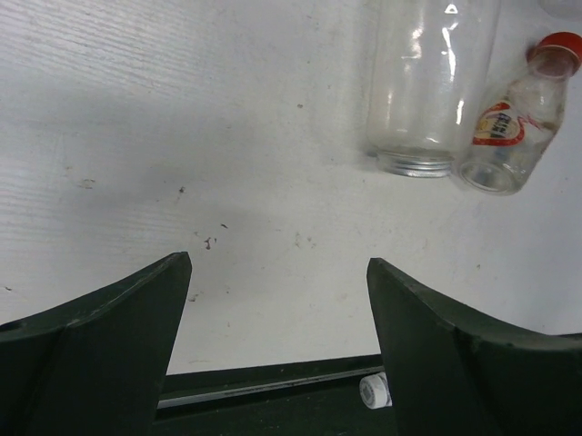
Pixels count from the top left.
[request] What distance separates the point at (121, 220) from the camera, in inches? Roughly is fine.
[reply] ~8 in.
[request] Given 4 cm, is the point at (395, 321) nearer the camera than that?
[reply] Nope.
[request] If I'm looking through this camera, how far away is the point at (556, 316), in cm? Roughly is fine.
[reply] ~55 cm.
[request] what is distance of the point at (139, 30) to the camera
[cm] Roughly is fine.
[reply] ~19 cm.
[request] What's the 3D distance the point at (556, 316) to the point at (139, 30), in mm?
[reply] ~657 mm.
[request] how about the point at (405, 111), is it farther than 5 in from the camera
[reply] Yep.
